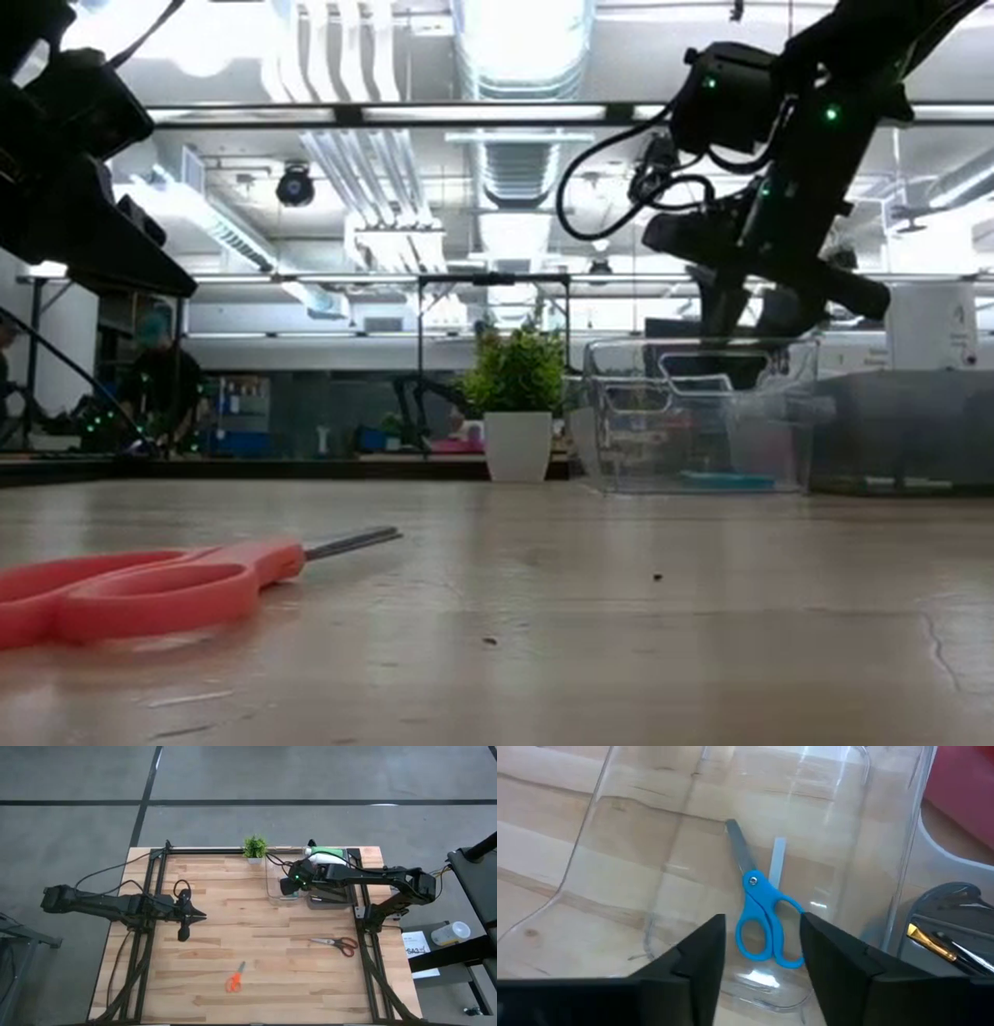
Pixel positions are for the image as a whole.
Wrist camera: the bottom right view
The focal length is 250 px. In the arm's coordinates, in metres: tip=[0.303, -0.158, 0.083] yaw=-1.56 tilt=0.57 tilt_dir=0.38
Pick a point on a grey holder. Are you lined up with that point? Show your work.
Grey holder: pixel (947, 928)
Spot straight below the gripper: (784, 927)
Gap right in the picture ≈ 0.115 m
Gap up in the picture ≈ -0.001 m
Picture right, in the arm's axes = (cos(yaw), sin(yaw)) = (cos(-1.56), sin(-1.56)) = (0.011, -1.000)
Picture up, in the arm's axes = (-sin(yaw), cos(yaw)) = (1.000, 0.011)
Move = gap right × picture right + gap up × picture up = 0.115 × (0.011, -1.000) + (-0.001) × (1.000, 0.011) = (0.000, -0.115) m
New position = tip + move = (0.303, -0.158) + (0.000, -0.115) = (0.303, -0.273) m
Length of the move = √(0.000² + (-0.115)²) = 0.115 m
Lined up (within 0.02 m)? 0.115 ≥ 0.02, so no
